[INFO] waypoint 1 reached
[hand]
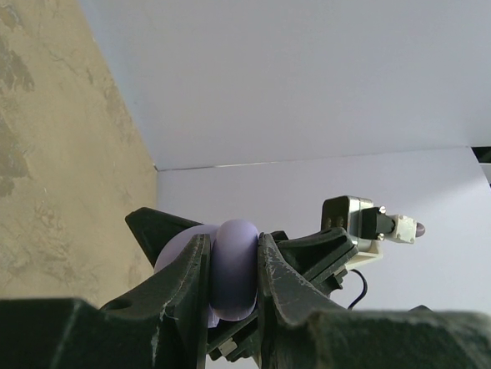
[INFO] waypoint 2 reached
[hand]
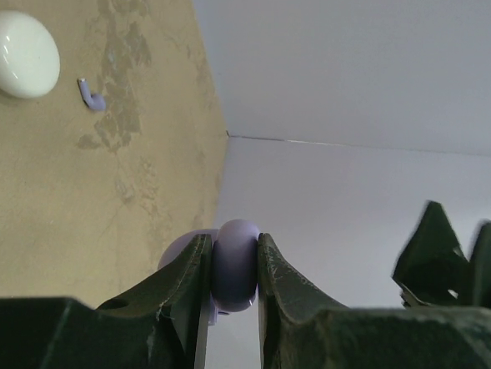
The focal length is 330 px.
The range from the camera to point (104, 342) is 0.044 metres.
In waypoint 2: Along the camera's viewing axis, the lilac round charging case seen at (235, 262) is 0.133 metres out.
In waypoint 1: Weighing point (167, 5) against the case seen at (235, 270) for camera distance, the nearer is the case seen at (235, 270).
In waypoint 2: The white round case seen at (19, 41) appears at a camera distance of 0.187 metres.
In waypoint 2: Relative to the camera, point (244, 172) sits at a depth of 0.930 metres.
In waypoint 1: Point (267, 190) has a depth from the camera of 0.876 metres.
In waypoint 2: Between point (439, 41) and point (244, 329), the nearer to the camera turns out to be point (439, 41).
